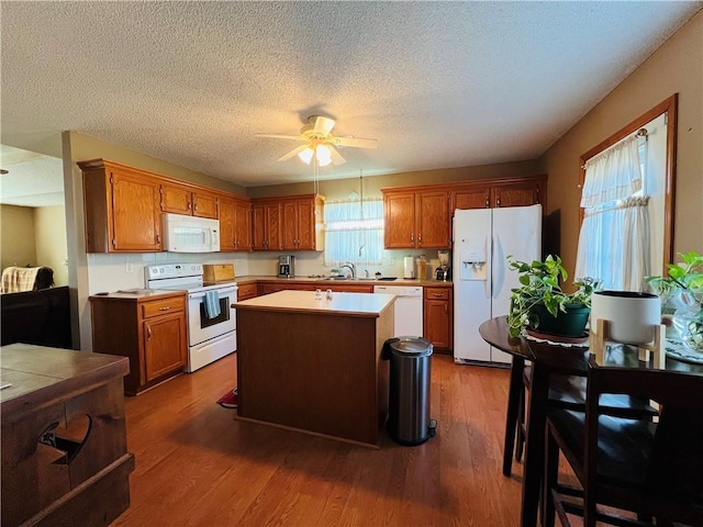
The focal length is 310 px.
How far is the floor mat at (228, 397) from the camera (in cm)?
269.1
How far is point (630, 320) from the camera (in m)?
1.038
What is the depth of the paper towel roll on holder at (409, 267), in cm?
436.3
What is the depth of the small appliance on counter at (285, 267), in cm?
509.8
